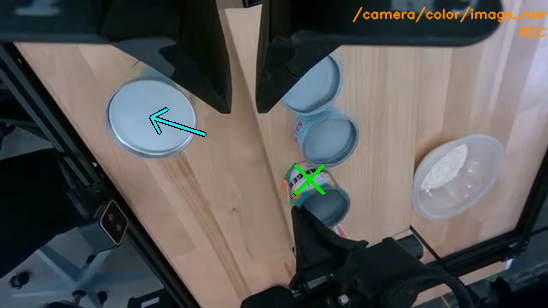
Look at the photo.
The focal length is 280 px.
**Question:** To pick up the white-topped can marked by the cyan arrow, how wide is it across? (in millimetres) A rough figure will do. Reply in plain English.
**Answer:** roughly 67mm

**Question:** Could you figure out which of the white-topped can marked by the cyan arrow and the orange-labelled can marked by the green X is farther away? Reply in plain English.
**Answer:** It would be the orange-labelled can.

